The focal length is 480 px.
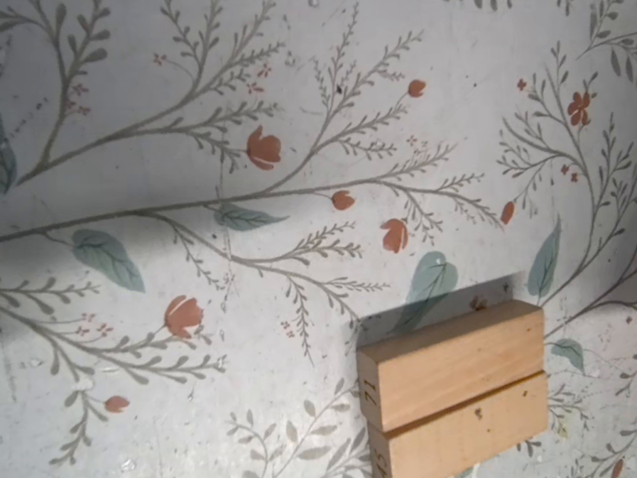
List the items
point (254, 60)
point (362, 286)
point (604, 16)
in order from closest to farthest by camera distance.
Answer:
point (254, 60) < point (362, 286) < point (604, 16)

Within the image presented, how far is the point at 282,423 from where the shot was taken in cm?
16.2

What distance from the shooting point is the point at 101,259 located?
130 millimetres

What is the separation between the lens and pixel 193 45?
0.134 meters

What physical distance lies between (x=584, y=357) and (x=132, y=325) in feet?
0.657

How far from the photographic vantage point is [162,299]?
13.9 centimetres

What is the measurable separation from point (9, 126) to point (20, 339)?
0.052 metres

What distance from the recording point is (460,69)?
175mm

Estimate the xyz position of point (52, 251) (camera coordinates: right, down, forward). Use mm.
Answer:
(-72, 3, 124)

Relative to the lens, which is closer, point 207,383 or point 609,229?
point 207,383

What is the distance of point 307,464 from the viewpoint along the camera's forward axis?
169 millimetres

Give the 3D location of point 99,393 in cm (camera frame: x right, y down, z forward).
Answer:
(-6.4, 4.2, 13.4)

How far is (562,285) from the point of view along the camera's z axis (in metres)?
0.214

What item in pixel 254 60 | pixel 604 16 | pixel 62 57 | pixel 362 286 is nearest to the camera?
pixel 62 57

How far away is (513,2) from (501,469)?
0.177 metres

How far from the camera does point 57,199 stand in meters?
0.123

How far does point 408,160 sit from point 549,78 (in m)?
0.070

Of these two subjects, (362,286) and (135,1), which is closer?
(135,1)

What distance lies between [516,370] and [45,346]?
164 millimetres

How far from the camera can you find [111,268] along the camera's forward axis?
0.431 feet

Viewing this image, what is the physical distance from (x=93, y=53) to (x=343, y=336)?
0.112 m

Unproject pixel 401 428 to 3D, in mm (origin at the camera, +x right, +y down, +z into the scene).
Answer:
(29, 63, 169)
